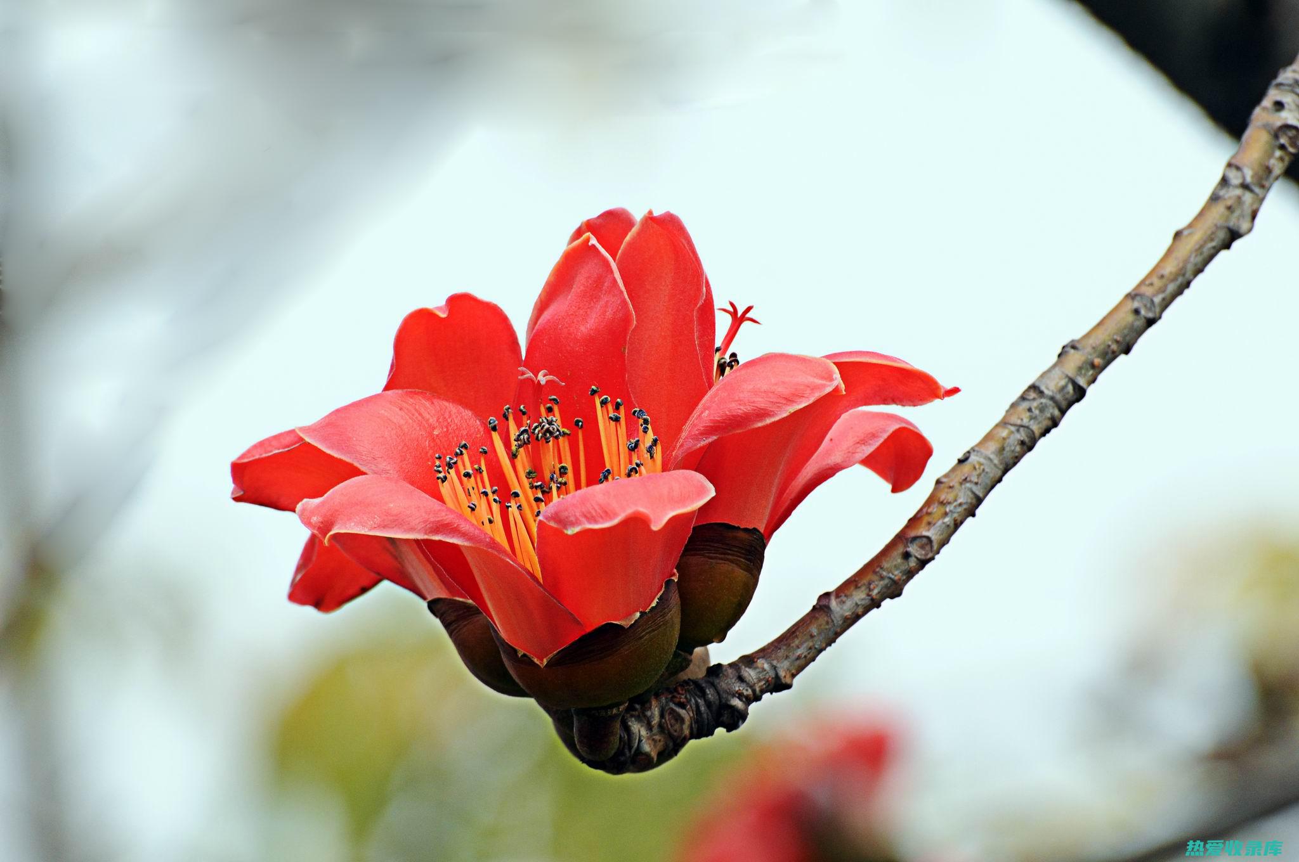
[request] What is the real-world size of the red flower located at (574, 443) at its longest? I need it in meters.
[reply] 0.117 meters.
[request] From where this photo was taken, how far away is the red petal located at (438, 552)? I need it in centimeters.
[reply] 26.6 centimeters.
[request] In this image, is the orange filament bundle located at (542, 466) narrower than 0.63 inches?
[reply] No.
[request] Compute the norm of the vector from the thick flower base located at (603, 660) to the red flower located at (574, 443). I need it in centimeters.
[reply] 5.0 centimeters.
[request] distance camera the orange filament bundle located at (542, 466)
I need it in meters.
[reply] 0.287 meters.
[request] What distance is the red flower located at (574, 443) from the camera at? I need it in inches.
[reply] 11.5 inches.
